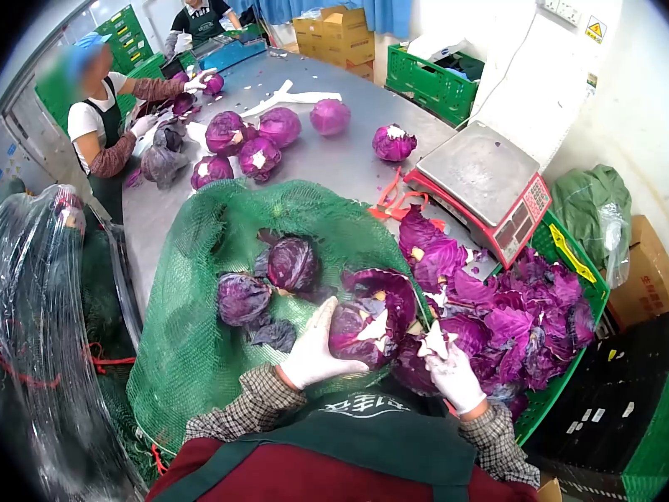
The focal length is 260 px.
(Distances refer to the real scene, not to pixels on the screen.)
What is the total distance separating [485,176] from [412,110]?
42.8 cm

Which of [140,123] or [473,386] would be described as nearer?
[473,386]

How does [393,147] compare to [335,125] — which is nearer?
[393,147]

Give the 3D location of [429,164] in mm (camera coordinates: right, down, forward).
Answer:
(211, -195, 523)

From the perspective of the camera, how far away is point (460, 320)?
1.507 feet

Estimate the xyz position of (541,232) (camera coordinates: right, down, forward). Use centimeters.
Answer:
(72.9, -6.9, 68.4)

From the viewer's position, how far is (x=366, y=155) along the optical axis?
68.6cm

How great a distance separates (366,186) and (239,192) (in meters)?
0.316

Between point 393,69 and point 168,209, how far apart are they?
1.442 m

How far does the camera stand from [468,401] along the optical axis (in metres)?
0.285

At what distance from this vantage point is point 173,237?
0.499 m

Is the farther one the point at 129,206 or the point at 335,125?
the point at 129,206

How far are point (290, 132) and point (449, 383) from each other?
0.715 meters

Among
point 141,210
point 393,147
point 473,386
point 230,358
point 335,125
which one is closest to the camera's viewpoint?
point 473,386

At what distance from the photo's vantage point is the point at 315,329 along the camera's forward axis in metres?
0.380

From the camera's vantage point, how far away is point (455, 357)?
32.8 centimetres

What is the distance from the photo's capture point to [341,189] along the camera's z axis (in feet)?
2.136

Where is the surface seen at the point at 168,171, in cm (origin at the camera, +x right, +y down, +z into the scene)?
(-58.0, -27.5, 72.3)

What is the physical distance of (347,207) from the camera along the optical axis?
18.30 inches

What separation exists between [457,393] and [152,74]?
7.486ft

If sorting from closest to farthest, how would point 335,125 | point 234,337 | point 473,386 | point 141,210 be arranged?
1. point 473,386
2. point 234,337
3. point 335,125
4. point 141,210

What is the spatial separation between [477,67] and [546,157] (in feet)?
2.415

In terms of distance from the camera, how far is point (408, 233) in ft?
1.774
